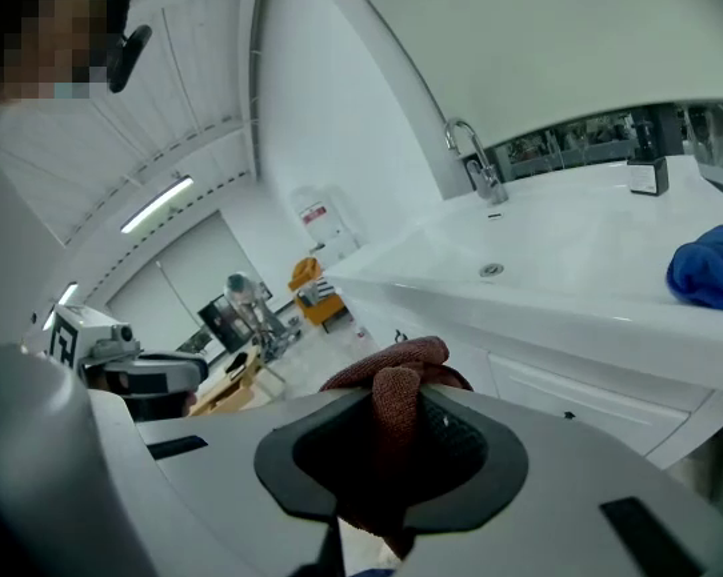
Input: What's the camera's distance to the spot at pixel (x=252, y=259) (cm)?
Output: Approximately 415.9cm.
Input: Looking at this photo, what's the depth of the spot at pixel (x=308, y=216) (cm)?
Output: Approximately 149.2cm.
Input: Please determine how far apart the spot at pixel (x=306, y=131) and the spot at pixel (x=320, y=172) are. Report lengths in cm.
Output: Approximately 33.5cm.
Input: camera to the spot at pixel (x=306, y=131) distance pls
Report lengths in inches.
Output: Approximately 50.3in.
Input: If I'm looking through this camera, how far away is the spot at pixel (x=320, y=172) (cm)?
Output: Approximately 146.6cm.
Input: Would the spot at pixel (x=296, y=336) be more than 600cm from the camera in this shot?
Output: No.
